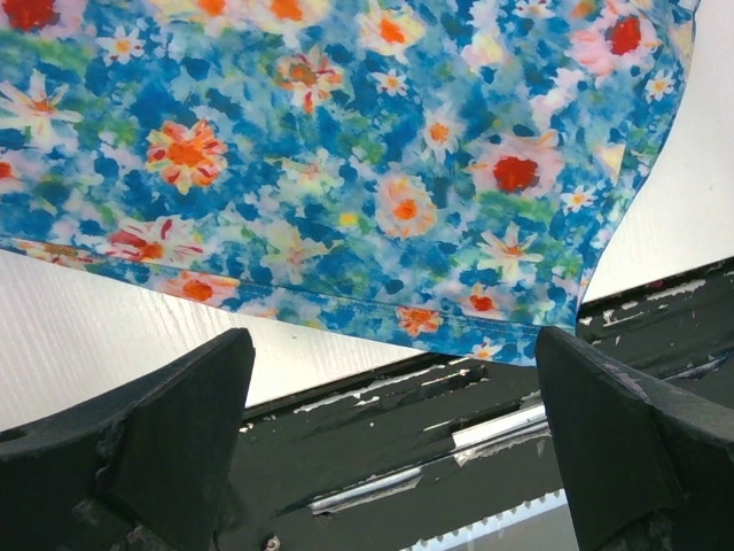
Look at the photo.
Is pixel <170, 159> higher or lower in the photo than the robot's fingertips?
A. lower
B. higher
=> B
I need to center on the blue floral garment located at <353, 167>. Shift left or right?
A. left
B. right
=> A
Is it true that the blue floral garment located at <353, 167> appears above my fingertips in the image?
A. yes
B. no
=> A
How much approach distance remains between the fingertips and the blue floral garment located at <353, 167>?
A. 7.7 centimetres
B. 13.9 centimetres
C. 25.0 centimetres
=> B
